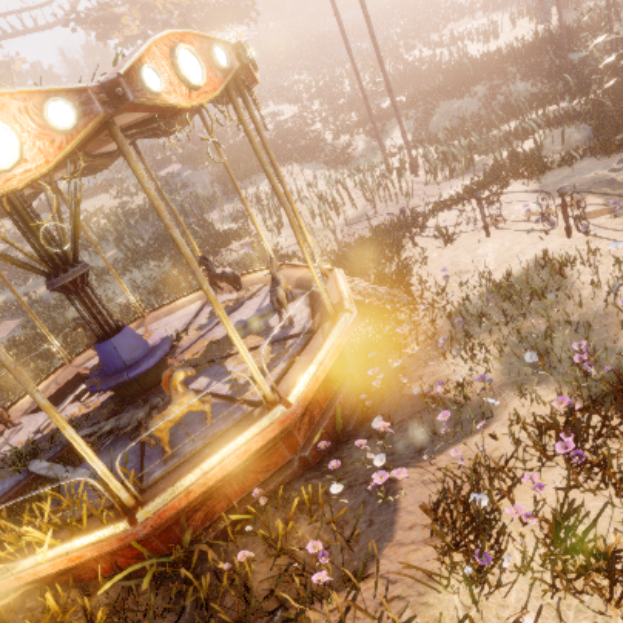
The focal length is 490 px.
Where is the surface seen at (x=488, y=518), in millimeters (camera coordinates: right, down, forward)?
(1716, 2017, 4528)

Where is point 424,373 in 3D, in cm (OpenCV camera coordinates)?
(192, 108, 821)

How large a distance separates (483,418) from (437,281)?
181 inches

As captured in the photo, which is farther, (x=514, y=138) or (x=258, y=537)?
(x=514, y=138)

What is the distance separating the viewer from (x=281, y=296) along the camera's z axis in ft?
25.9

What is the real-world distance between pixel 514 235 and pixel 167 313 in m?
7.95

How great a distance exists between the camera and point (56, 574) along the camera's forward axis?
5688 millimetres

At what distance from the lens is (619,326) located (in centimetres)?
671

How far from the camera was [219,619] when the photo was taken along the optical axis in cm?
473

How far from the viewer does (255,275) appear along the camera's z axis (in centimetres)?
1122

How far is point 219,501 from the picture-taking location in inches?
230

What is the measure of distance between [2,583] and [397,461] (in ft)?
15.5

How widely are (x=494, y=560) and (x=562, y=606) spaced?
0.66 m

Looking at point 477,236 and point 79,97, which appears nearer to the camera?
point 79,97

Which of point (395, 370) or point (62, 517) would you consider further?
point (395, 370)

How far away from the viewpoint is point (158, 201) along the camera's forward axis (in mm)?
4950

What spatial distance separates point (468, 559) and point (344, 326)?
3598 mm

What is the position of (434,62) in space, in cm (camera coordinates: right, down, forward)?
(808, -1600, 3421)

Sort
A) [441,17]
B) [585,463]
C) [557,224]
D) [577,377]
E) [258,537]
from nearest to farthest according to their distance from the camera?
[585,463], [258,537], [577,377], [557,224], [441,17]

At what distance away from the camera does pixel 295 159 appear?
27.0 m

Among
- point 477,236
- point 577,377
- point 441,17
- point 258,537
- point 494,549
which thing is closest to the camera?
point 494,549

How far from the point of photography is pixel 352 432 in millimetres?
7323

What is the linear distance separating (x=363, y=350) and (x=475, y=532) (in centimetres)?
530
